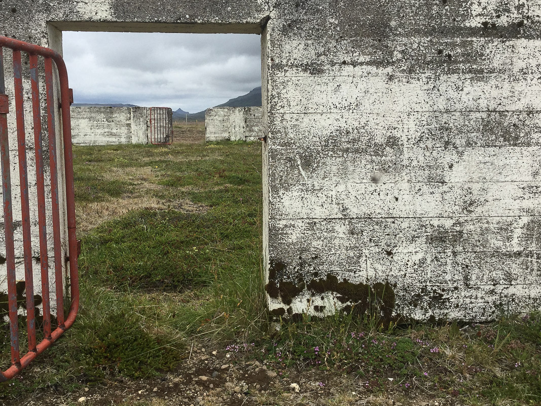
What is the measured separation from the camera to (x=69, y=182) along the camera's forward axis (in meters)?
3.28

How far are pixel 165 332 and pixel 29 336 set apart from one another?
94 cm

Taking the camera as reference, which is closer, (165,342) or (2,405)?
(2,405)

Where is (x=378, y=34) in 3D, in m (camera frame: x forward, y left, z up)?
(3.34, -0.77, 1.21)

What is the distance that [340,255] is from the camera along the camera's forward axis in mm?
3500

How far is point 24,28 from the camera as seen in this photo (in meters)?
3.11

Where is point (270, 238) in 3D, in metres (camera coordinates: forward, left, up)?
(3.43, 0.00, -0.26)

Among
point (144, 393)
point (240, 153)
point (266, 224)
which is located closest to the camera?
point (144, 393)

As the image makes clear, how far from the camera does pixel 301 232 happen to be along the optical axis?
136 inches

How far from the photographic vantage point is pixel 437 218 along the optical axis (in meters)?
3.54

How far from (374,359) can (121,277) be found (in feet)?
8.86

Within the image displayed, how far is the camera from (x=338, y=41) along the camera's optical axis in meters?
3.32

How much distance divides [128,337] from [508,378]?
253cm

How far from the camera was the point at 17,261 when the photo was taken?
3249 millimetres

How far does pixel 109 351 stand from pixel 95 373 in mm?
175

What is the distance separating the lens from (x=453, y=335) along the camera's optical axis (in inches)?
138

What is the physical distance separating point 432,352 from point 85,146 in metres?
18.7

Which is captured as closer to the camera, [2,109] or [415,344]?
[2,109]

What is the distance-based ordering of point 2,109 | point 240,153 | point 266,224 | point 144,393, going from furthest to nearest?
1. point 240,153
2. point 266,224
3. point 144,393
4. point 2,109

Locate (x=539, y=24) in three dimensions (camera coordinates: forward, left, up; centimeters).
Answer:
(345, -193, 129)

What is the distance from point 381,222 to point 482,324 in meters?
1.13

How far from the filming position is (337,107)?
337cm

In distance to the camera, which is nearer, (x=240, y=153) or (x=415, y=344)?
(x=415, y=344)
